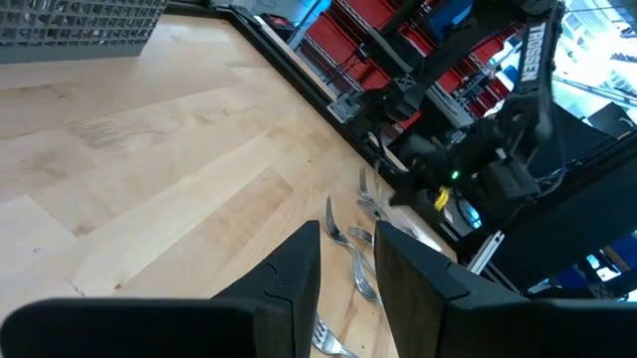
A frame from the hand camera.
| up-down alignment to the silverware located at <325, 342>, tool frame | down by 8 inches |
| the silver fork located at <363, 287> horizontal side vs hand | right |
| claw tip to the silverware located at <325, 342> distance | 10 inches |
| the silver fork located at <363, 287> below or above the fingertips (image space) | below |
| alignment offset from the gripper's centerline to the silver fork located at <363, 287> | right by 2 inches, then down by 9 inches |
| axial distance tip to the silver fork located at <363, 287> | 10 inches |
